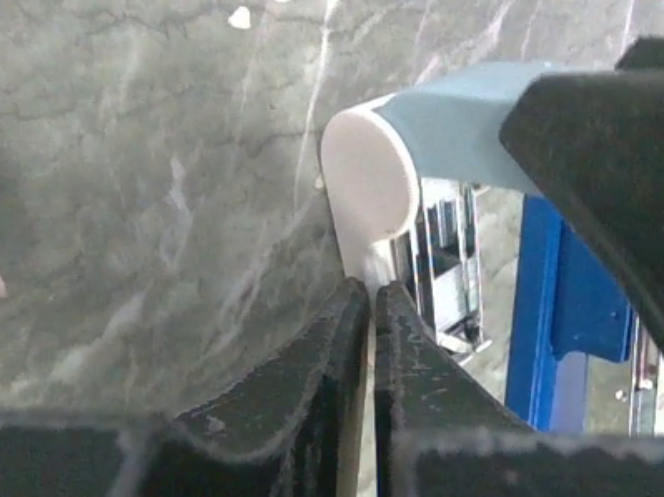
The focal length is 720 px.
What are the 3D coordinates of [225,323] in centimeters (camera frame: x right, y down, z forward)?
(-2.0, 1.4, 13.9)

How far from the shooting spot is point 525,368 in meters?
0.19

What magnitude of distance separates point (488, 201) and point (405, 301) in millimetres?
61

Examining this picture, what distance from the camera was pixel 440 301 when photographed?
15.0 cm

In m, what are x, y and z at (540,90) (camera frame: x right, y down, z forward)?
(0.028, -0.021, 0.095)

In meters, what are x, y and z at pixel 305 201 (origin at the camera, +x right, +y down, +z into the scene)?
(-0.005, -0.009, 0.145)

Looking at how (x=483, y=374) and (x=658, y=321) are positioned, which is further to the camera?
(x=483, y=374)

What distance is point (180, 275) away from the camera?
131 mm

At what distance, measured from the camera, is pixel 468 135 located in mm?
112

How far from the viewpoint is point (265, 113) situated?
136 millimetres

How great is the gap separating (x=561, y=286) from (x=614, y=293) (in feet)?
0.05

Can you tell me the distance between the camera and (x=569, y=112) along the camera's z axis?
3.61 inches

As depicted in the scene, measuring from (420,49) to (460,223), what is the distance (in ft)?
0.13

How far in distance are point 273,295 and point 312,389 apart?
0.184 ft

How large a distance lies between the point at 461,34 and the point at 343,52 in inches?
1.40

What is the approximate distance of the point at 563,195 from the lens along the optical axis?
98 mm

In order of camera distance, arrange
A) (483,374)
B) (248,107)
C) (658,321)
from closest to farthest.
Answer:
(658,321)
(248,107)
(483,374)

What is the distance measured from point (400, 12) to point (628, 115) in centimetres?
7.8

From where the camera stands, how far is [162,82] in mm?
123

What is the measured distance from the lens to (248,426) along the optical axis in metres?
0.08

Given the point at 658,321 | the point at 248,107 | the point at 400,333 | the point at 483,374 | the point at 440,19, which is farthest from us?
the point at 483,374

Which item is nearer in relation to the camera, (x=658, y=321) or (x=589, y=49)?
(x=658, y=321)

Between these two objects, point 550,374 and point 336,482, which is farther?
point 550,374
